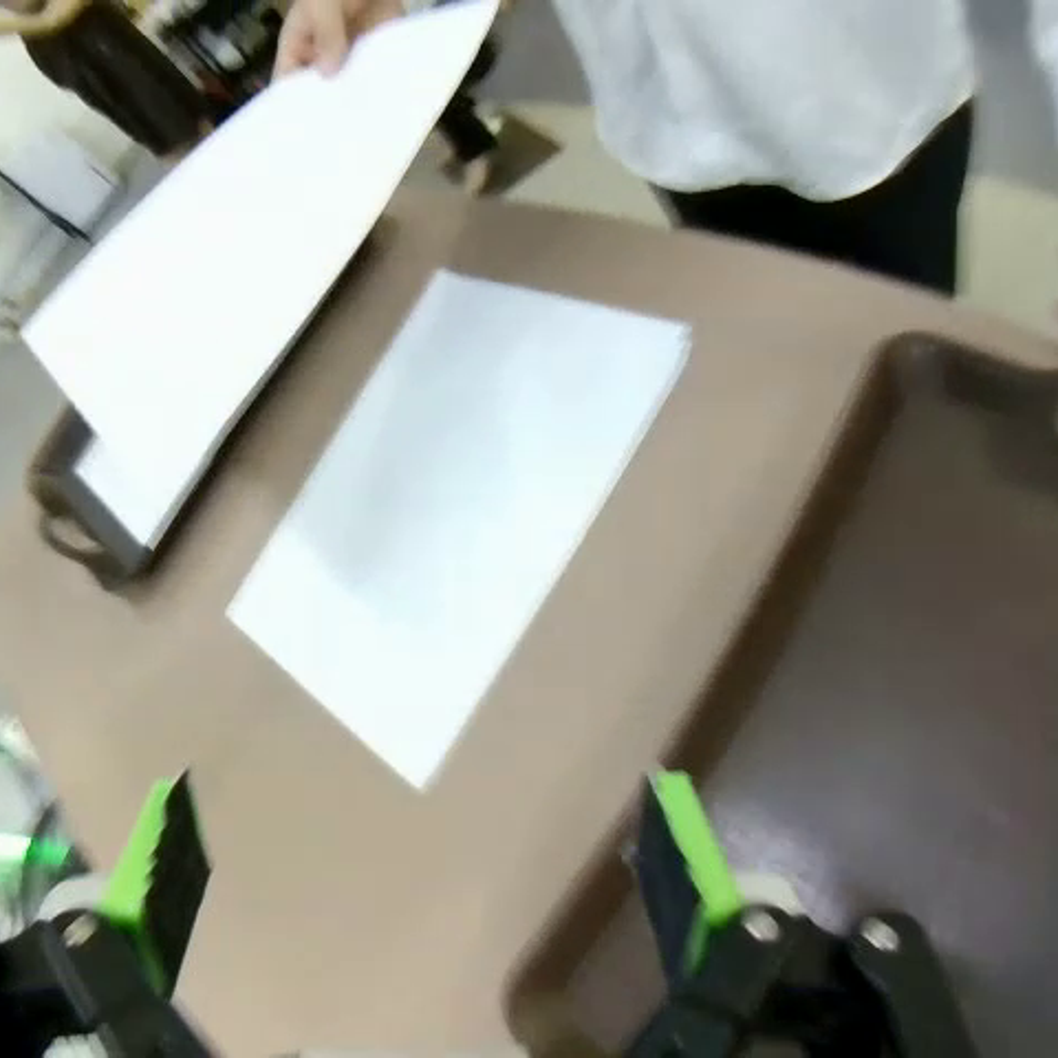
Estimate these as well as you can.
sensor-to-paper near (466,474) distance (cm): 48.6
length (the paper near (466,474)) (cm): 30.2
